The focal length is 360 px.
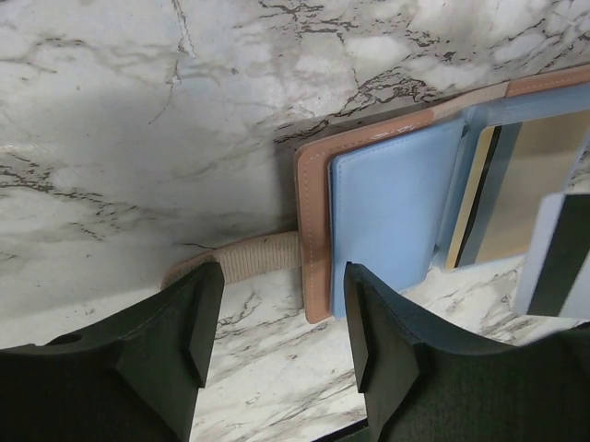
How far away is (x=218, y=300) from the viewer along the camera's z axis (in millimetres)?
142

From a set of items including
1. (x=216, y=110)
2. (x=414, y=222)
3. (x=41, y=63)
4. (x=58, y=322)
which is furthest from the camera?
(x=414, y=222)

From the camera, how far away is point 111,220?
0.12m

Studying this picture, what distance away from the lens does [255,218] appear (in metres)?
0.14

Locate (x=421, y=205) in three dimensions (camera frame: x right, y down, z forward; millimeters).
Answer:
(55, -9, 161)

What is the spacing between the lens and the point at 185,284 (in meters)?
0.11

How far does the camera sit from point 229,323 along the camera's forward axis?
17.8 cm

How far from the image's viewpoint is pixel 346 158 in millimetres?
128

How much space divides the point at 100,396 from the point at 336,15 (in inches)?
4.51

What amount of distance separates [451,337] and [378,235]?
89 millimetres

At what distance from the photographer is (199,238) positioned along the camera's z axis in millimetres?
141

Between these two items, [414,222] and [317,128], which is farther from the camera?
[414,222]

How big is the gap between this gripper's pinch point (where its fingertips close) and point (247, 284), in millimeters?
26

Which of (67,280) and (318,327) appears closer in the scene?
(67,280)

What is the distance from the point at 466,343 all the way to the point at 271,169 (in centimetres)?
8.9

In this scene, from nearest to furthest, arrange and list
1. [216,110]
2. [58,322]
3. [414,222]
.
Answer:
[216,110] → [58,322] → [414,222]

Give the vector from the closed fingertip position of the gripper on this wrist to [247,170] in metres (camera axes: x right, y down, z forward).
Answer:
(-0.012, -0.039, -0.018)

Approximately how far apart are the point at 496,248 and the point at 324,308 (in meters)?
0.10

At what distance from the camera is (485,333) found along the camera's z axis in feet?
1.05

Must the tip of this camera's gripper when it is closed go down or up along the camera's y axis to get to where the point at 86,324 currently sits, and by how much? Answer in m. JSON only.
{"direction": "down", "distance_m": 0.021}

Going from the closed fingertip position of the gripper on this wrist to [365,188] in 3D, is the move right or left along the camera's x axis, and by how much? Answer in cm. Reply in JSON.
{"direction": "right", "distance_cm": 3.3}

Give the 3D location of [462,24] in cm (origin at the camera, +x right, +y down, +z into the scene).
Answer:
(5.9, -7.2, 12.8)

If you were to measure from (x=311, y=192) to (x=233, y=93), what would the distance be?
0.04 m

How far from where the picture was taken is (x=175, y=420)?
0.10 metres

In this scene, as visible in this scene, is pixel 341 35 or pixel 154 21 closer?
pixel 154 21

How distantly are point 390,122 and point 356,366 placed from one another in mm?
89

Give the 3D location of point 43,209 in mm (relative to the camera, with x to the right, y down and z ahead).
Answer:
(-79, -5, 112)
